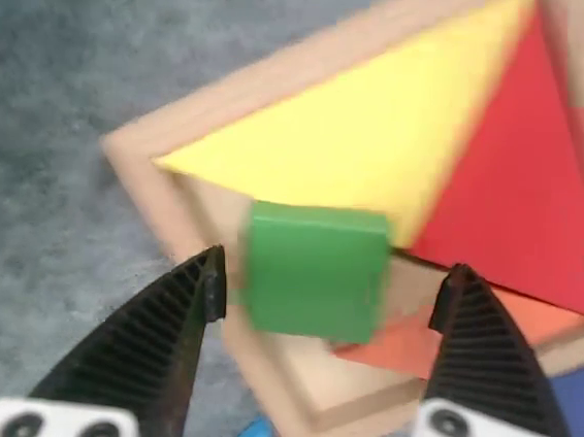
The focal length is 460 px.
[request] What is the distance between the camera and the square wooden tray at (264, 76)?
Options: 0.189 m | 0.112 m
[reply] 0.112 m
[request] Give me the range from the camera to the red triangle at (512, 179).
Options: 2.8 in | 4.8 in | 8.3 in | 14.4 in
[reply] 4.8 in
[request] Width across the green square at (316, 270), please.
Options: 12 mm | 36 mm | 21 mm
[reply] 36 mm
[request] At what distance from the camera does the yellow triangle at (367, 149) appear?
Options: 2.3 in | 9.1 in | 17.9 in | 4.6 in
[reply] 4.6 in
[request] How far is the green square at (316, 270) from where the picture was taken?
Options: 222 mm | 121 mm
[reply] 121 mm
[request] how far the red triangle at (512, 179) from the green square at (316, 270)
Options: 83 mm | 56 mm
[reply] 56 mm
